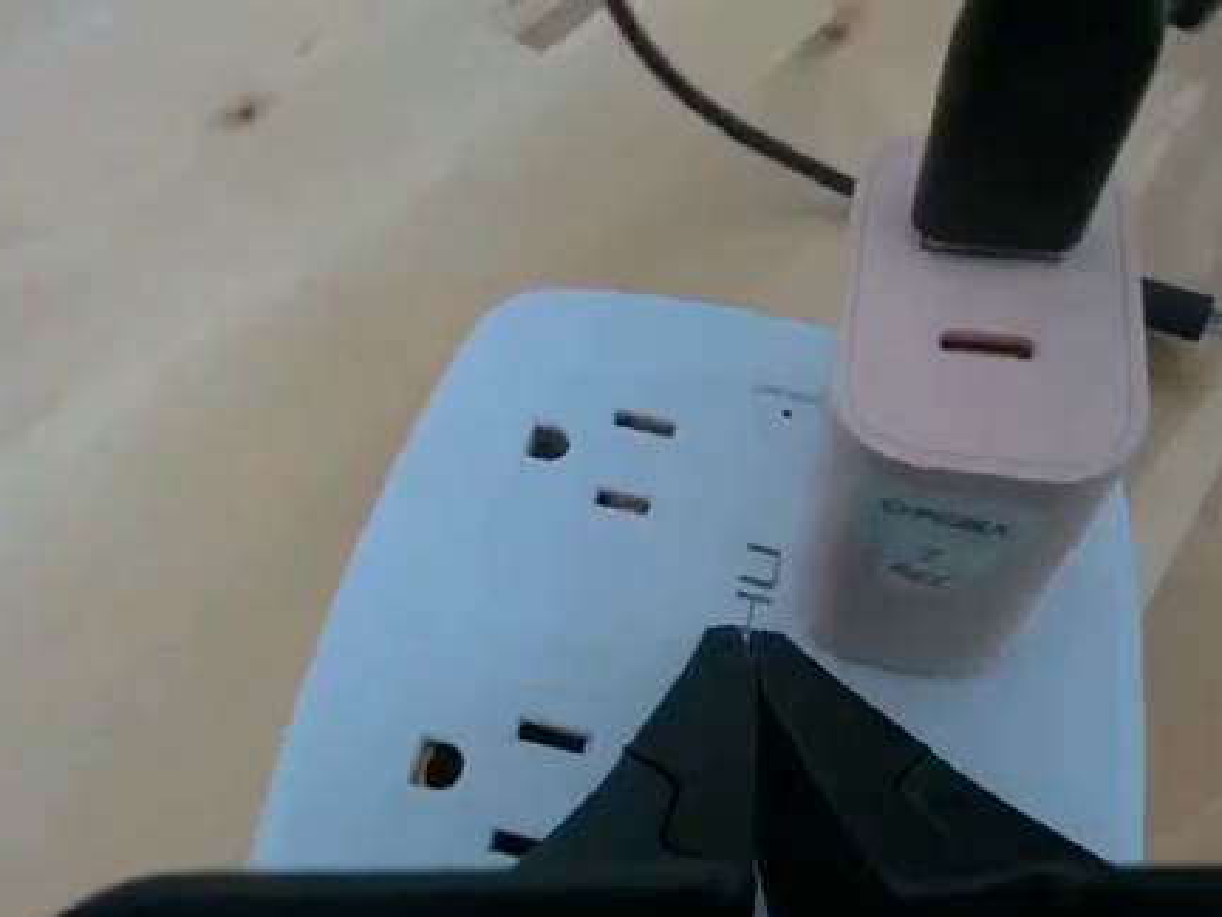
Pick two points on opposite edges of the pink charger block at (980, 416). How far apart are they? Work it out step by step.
Physical size ≈ 2.5 cm
Endpoints: (831, 393), (1138, 442)
Apparent size = √((1138 − 831)² + (442 − 393)²) = 311 px
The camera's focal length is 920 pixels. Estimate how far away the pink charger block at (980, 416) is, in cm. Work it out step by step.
Depth = focal length × physical size ÷ apparent size = 920 × 2.5 ÷ 311 = 7.4 cm
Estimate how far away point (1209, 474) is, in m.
0.168
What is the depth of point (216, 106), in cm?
19.6
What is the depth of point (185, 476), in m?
0.158
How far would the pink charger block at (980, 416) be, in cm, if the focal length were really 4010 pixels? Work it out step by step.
Depth = focal length × physical size ÷ apparent size = 4010 × 2.5 ÷ 311 = 32.2 cm
